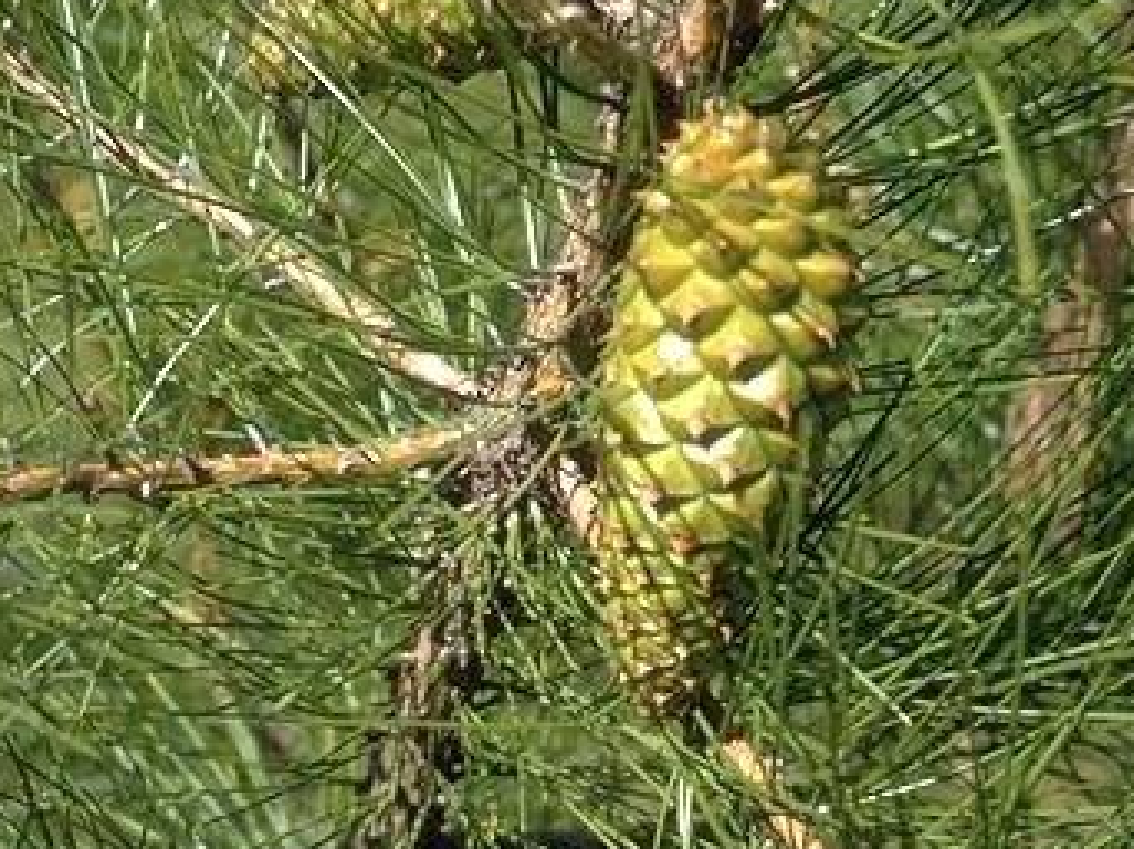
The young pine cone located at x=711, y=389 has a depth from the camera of 0.629 m.
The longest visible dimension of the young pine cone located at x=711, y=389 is 0.101 m.
